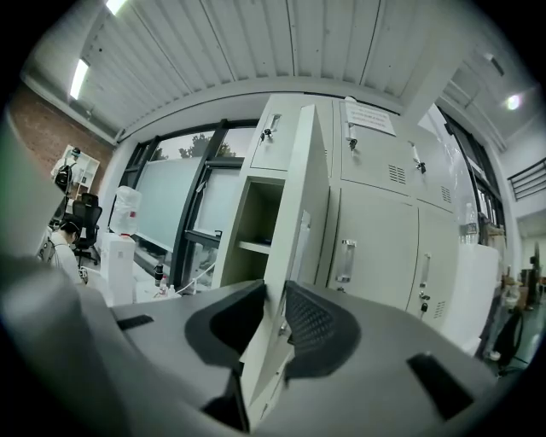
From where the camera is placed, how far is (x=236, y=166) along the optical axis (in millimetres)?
1261

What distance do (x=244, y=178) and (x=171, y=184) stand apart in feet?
5.707

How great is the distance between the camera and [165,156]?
1650 mm

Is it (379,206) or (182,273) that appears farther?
(182,273)

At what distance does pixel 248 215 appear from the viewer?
47.8 centimetres

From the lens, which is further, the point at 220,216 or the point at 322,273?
the point at 220,216

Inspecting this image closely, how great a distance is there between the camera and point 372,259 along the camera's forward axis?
29.6 cm

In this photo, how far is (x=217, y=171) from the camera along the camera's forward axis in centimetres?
135.8

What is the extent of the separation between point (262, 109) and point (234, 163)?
78.4cm

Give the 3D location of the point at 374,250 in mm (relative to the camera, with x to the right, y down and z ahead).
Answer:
(274, 90, 300)

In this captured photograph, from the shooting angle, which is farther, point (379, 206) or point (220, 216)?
point (220, 216)

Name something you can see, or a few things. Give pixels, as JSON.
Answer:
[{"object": "door", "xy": [299, 214]}]

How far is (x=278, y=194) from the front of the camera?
1.734ft

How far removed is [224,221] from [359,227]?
1.149 meters

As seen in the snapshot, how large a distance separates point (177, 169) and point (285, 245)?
2.089 m

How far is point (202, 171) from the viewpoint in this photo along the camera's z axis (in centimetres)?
130.4

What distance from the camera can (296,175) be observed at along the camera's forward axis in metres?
0.125

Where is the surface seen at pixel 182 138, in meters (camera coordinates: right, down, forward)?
(-1.533, -1.311, 1.661)
